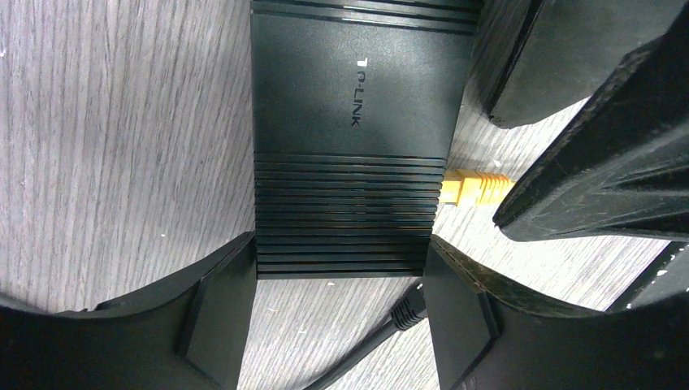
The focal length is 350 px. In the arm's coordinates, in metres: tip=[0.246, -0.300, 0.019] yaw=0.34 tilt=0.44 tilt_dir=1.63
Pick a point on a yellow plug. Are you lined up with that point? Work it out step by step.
Yellow plug: at (472, 187)
Going straight down, the gripper lands at: (336, 238)
Error right in the picture ≈ 0.053 m
Error up in the picture ≈ 0.024 m
Picture right, in the arm's axes = (cos(yaw), sin(yaw)) = (cos(0.34), sin(0.34)) = (0.943, 0.333)
Picture up, in the arm's axes = (-sin(yaw), cos(yaw)) = (-0.333, 0.943)
Move = error right × picture right + error up × picture up = 0.053 × (0.943, 0.333) + 0.024 × (-0.333, 0.943) = (0.042, 0.040) m
Target = tip + move = (0.246, -0.300) + (0.042, 0.040) = (0.288, -0.260) m
Distance to move = √(0.042² + 0.040²) = 0.058 m
Lined up (within 0.02 m)? 0.058 ≥ 0.02, so no
